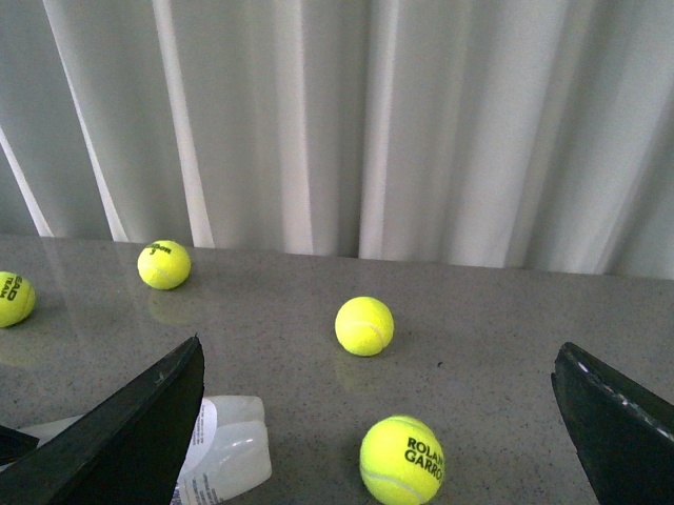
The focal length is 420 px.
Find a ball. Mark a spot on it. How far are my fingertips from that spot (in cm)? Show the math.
Where the fingertips would meet: at (370, 351), depth: about 10.0 cm
Ball: at (401, 451), depth: about 31.7 cm
Forward = object depth - fingertip depth = 31.7 - 10.0 = 21.7 cm
Right of the fingertips: about 4.1 cm
Down from the fingertips: about 12.5 cm
Distance = sqrt(forward^2 + right^2 + down^2) = sqrt(21.7^2 + 4.1^2 + 12.5^2) = 25.4 cm
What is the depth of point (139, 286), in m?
0.612
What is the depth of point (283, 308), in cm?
57.3
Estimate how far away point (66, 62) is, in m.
0.554
